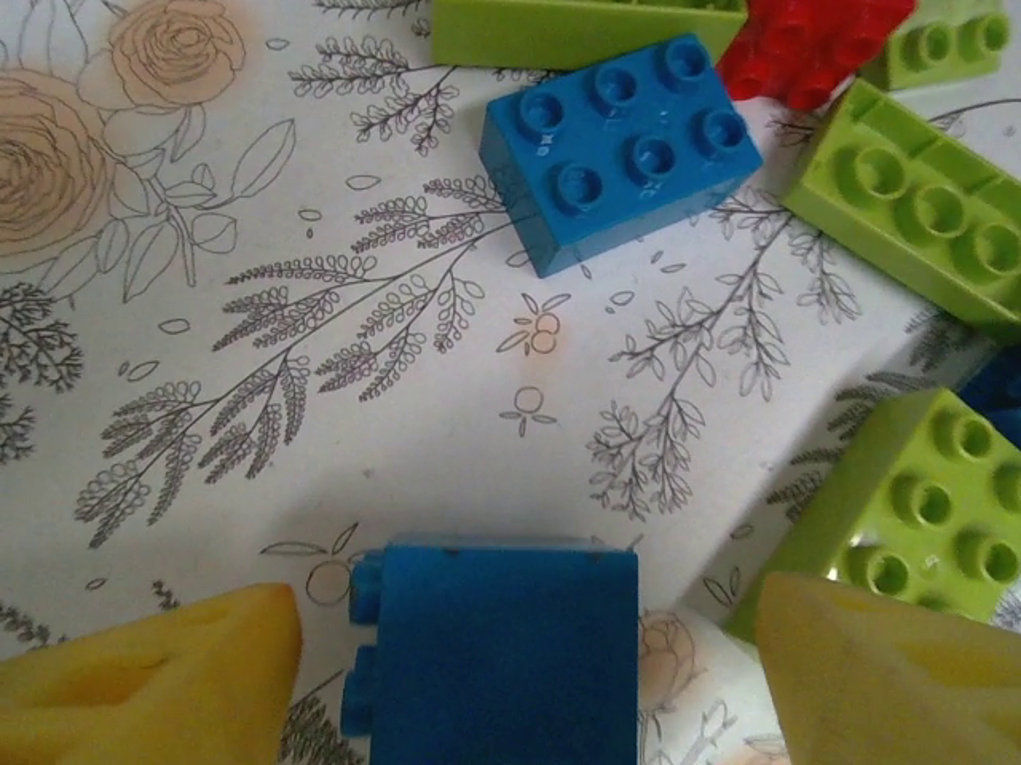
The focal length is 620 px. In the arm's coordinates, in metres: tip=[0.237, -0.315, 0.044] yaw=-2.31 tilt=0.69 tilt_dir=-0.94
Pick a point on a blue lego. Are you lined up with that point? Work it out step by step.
Blue lego: at (614, 150)
Spot straight below the gripper: (527, 610)
Offset right in the picture ≈ 0.019 m
Offset up in the picture ≈ 0.083 m
Picture right, in the arm's axes = (cos(yaw), sin(yaw)) = (cos(-2.31), sin(-2.31)) = (-0.674, -0.739)
Picture up, in the arm's axes = (-sin(yaw), cos(yaw)) = (0.739, -0.674)
Move = offset right * picture right + offset up * picture up = 0.019 * (-0.674, -0.739) + 0.083 * (0.739, -0.674) = (0.049, -0.070) m
New position = tip + move = (0.237, -0.315) + (0.049, -0.070) = (0.286, -0.385) m
Length of the move = sqrt(0.049^2 + (-0.070)^2) = 0.085 m
Lined up (within 0.02 m)? 0.085 >= 0.02, so no
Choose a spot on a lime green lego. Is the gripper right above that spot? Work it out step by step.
Lime green lego: at (913, 521)
Spot straight below the gripper: (527, 610)
Offset right in the picture ≈ 0.072 m
Offset up in the picture ≈ 0.012 m
Picture right, in the arm's axes = (cos(yaw), sin(yaw)) = (cos(-2.31), sin(-2.31)) = (-0.674, -0.739)
Picture up, in the arm's axes = (-sin(yaw), cos(yaw)) = (0.739, -0.674)
Move = offset right * picture right + offset up * picture up = 0.072 * (-0.674, -0.739) + 0.012 * (0.739, -0.674) = (-0.040, -0.061) m
New position = tip + move = (0.237, -0.315) + (-0.040, -0.061) = (0.197, -0.376) m
Length of the move = sqrt((-0.040)^2 + (-0.061)^2) = 0.073 m
Lined up (within 0.02 m)? 0.073 >= 0.02, so no
